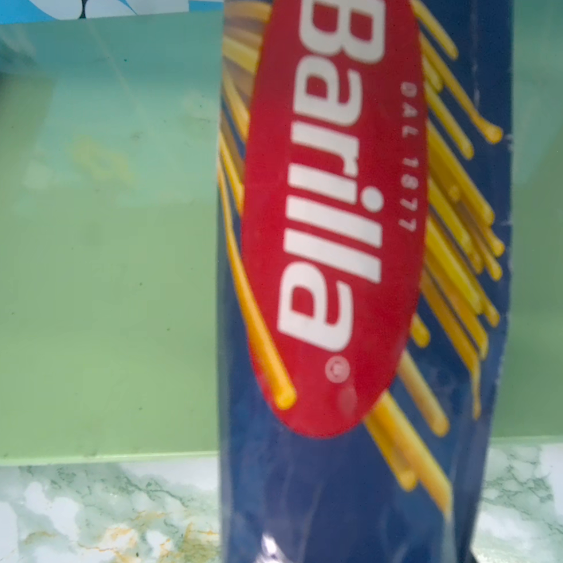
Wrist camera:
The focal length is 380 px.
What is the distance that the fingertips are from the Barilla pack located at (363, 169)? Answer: 79 mm
